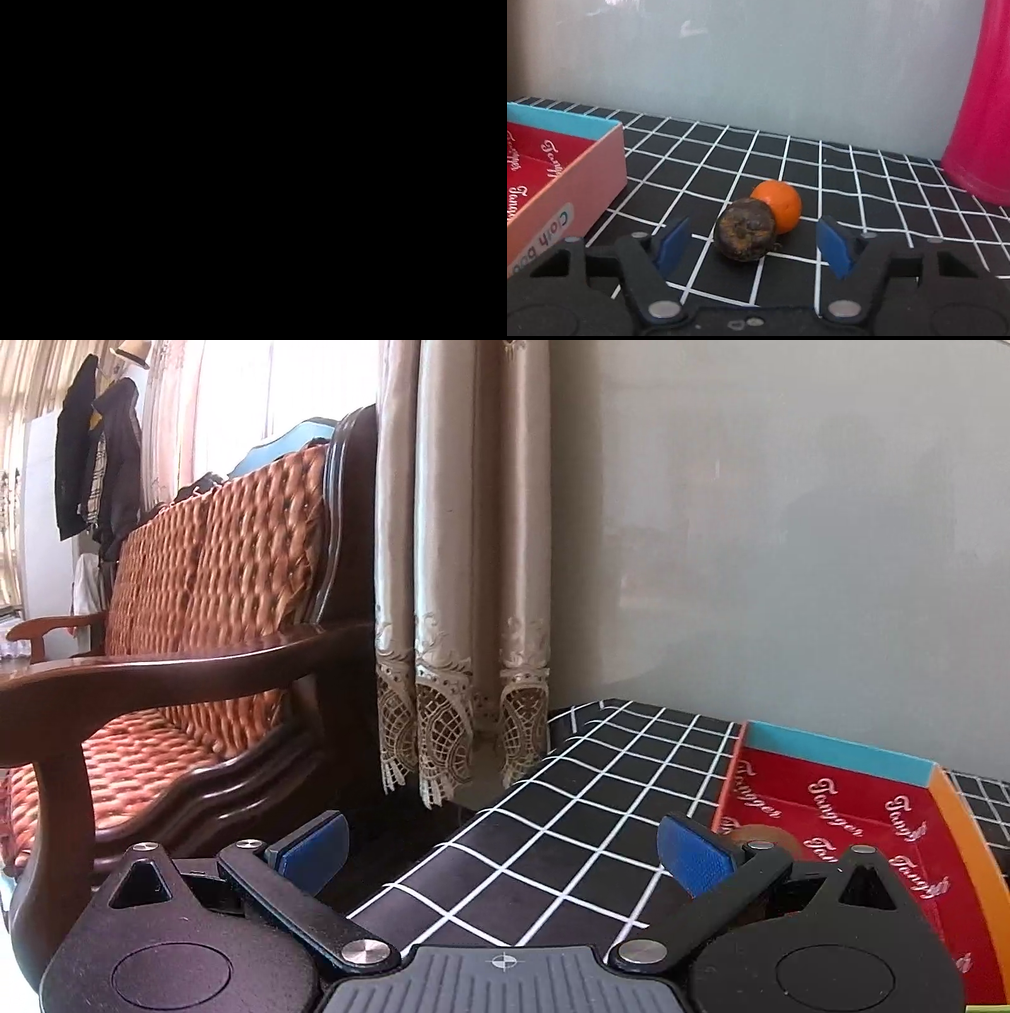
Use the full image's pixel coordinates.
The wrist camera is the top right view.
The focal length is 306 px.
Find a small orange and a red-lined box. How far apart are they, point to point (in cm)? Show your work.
Small orange: at (778, 205), depth ≈ 20.2 cm
Red-lined box: at (530, 180), depth ≈ 21.9 cm
Difference across the image ≈ 21.9 cm
Depth difference = 21.9 - 20.2 = 1.7 cm
Distance = √(difference across the image² + depth difference²) = √(21.9² + 1.7²) = 22.0 cm
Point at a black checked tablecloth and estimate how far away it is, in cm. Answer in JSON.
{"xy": [886, 198], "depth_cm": 27.4}
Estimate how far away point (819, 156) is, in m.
0.336
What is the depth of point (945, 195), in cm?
28.8
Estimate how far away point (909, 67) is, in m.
0.349
